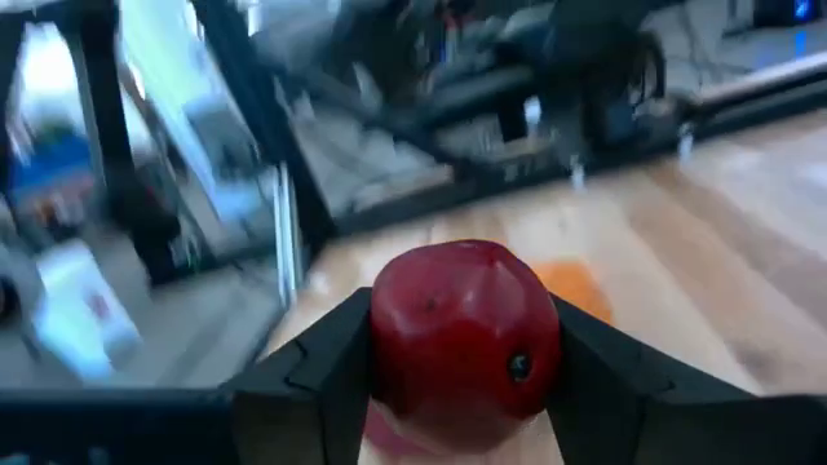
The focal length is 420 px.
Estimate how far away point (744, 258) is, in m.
0.269
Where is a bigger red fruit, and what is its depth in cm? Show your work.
Pixel: (463, 311)
Edge pixels: (374, 351), (558, 342)
Size in pixels = √((558 - 374)² + (351 - 342)²) = 184 px
Physical size ≈ 3.7 cm
Distance = focal length · physical size / size in pixels = 420 · 3.7 / 184 = 8.4 cm
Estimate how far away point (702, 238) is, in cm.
30.2
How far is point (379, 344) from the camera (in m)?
0.084
